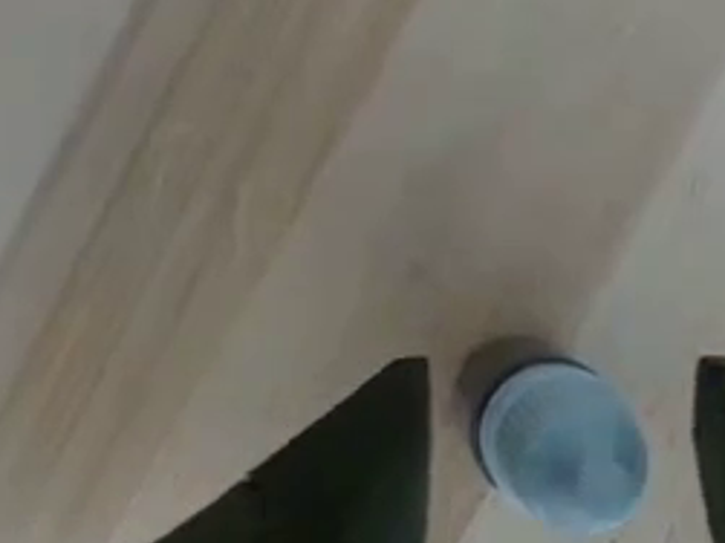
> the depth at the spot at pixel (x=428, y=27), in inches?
5.3 in
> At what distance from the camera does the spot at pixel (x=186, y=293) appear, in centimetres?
13.6 cm
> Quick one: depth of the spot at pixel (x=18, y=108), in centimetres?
13.5 cm
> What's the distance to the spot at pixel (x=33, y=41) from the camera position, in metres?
0.135 m
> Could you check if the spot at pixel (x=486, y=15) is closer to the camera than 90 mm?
nope
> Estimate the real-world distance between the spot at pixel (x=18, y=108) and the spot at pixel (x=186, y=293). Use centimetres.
3.4 cm
